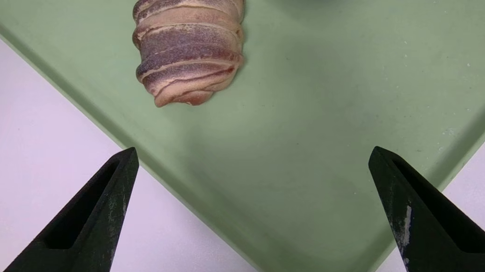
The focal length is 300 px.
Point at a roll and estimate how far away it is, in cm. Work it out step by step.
Position in the image: (189, 52)
Edges: (140, 53), (242, 53)
Span in pixels = 242 − 140 = 102 px
Physical span ≈ 6.1 cm
Depth = focal length × physical span ÷ span in pixels = 300 × 6.1 ÷ 102 = 17.9 cm
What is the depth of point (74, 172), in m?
0.225
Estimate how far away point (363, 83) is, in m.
0.182
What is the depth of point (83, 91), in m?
0.229
